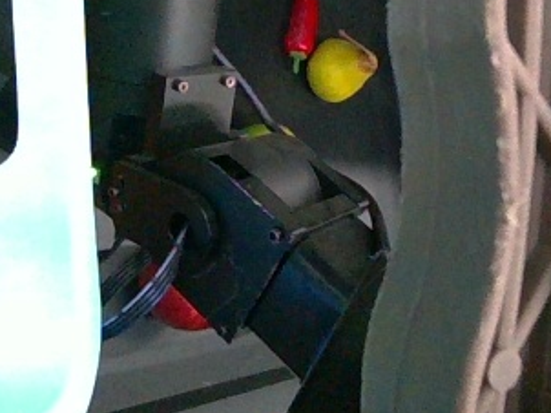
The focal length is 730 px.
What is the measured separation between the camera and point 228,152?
11.82 inches

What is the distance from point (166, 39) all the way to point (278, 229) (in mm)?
100

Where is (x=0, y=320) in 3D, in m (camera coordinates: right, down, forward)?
(-0.087, 0.036, 0.249)

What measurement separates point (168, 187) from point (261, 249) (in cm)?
4.6

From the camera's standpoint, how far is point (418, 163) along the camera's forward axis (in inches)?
2.84

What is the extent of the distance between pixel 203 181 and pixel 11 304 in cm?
8.1

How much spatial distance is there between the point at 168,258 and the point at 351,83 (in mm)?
529

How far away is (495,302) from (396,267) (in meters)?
0.011

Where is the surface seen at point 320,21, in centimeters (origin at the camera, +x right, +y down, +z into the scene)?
(5.2, -21.5, 83.1)

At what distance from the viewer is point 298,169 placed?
308mm

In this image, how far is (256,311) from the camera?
11.40 inches

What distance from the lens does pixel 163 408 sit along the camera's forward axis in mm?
579

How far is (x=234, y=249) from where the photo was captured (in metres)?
0.286

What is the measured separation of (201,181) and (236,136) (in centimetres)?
5.3

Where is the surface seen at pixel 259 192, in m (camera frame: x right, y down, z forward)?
(-0.005, -0.006, 0.284)

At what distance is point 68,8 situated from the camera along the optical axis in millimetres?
223

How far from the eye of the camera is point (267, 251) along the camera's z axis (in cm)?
27.6

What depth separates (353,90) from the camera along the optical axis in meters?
0.796
